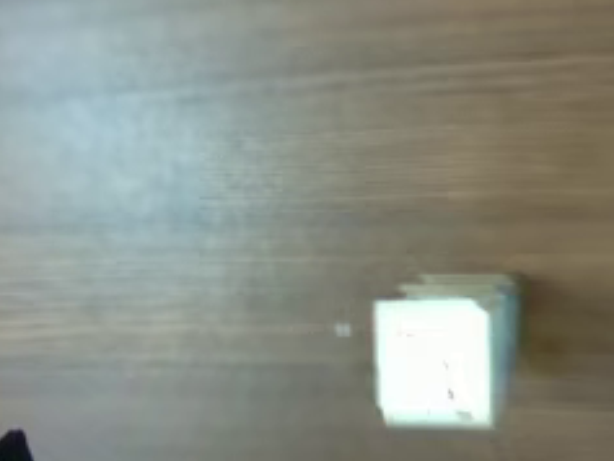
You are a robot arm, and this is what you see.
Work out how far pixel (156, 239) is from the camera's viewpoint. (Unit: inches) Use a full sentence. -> Pixel (156, 239) is at a depth of 13.9in.
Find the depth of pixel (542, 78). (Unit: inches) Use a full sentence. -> From the viewpoint of this photo, pixel (542, 78) is 11.9in away.
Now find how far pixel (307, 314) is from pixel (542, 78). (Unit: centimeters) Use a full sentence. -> In the real scene, pixel (542, 78) and pixel (307, 314) are separated by 12.8cm, point to point.
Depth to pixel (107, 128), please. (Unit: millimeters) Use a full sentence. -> Pixel (107, 128) is at a depth of 359mm.
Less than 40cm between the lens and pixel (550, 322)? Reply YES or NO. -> YES.
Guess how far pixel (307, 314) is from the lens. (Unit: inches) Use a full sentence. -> In this image, the depth of pixel (307, 314) is roughly 13.1in.
